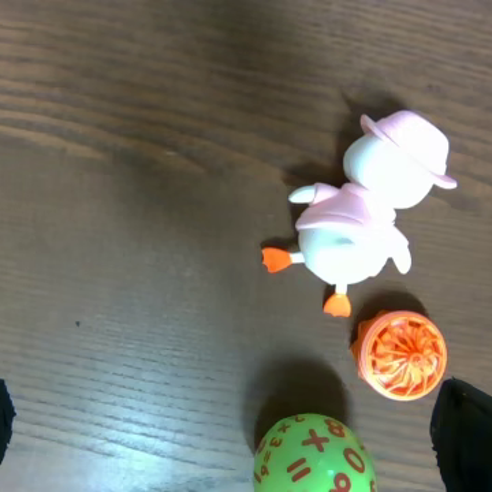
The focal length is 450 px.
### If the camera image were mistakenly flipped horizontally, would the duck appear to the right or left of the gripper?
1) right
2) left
2

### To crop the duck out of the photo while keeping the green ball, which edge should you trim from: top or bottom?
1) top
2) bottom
1

